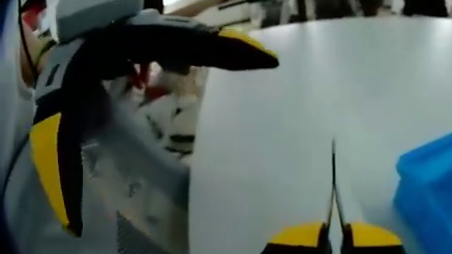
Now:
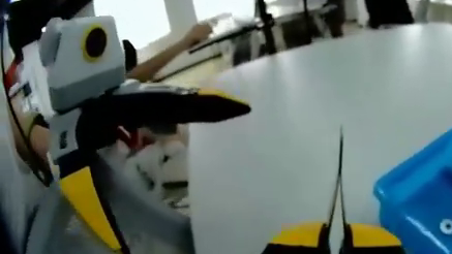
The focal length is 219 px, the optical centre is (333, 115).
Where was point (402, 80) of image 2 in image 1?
[433, 67]
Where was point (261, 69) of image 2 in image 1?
[289, 34]
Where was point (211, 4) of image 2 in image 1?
out of view
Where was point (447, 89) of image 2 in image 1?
out of view
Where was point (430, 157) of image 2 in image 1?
out of view
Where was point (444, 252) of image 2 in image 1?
out of view
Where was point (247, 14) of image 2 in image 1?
out of view
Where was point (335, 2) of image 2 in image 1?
out of view
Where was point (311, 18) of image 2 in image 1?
out of view
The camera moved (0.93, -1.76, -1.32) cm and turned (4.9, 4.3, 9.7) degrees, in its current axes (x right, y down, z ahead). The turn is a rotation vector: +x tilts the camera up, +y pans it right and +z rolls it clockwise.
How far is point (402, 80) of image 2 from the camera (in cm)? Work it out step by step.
Same point in image 1: (433, 67)
Lens distortion: too large to triangulate
Depth: about 44.3 cm
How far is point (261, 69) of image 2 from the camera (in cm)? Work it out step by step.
Same point in image 1: (289, 34)
Lens distortion: too large to triangulate
Depth: about 58.3 cm
